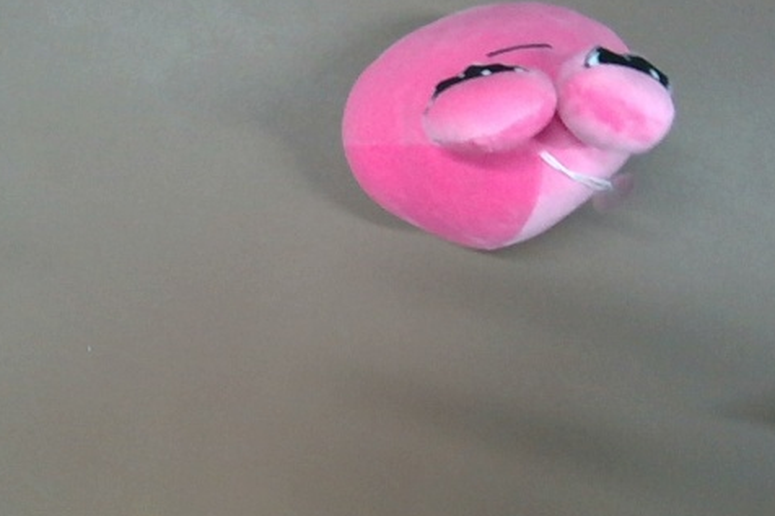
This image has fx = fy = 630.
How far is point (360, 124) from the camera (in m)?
0.400
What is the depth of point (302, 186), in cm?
49.8
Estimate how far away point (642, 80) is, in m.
0.287
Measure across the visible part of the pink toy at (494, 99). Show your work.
Real span ≈ 13.6 cm
Opposite edges: (444, 18), (565, 215)
Span in the image = √((565 − 444)² + (215 − 18)²) = 231 px
